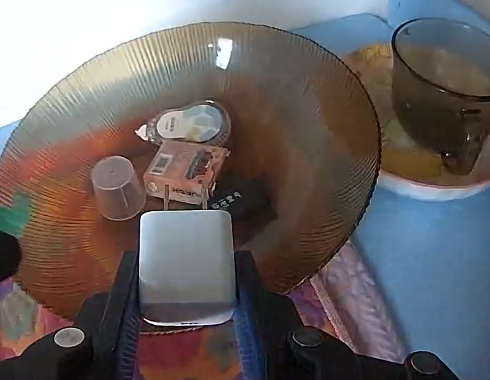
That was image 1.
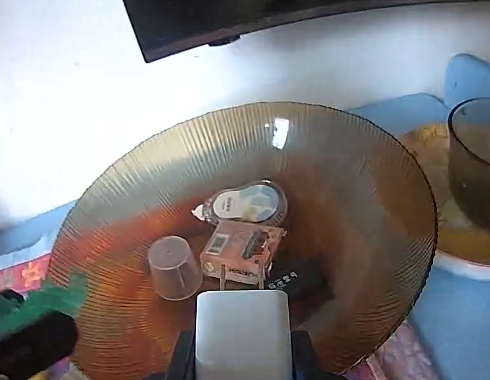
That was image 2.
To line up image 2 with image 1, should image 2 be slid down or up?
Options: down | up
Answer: up
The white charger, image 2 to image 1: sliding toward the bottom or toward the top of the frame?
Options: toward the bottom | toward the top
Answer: toward the top
